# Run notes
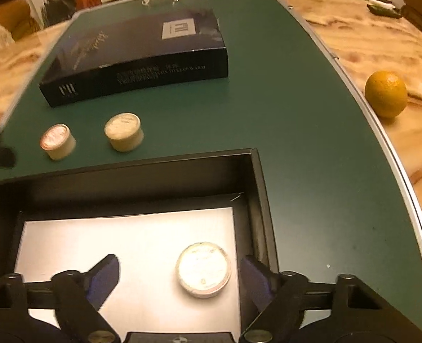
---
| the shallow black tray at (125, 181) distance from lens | 22.5 centimeters |
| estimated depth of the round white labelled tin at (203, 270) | 18.7 centimeters |
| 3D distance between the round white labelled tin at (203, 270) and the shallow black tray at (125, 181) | 10.1 centimeters |
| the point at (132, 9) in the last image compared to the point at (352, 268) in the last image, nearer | the point at (352, 268) in the last image |
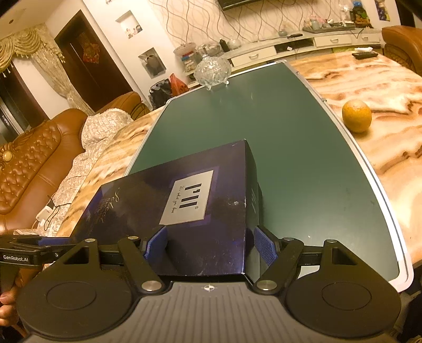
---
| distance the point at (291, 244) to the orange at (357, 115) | 32.7 centimeters |
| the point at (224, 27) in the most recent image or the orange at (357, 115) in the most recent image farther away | the point at (224, 27) in the most recent image |
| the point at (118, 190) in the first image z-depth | 23.2 centimeters |
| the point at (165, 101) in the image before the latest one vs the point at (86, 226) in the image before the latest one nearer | the point at (86, 226) in the image before the latest one |
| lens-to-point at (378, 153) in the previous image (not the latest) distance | 27.4 centimeters |
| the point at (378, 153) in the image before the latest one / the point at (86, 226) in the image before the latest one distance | 33.2 centimeters |
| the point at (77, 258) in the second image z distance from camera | 6.9 centimeters |
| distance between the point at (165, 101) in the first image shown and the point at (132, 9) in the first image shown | 43.6 centimeters |
